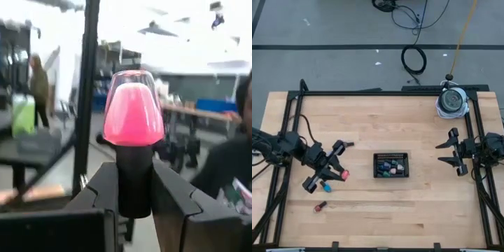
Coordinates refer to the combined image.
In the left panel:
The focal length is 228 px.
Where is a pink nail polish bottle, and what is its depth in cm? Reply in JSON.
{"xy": [133, 112], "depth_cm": 8.8}
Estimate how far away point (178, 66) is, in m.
4.929
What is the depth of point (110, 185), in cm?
7.7
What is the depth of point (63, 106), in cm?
491.0
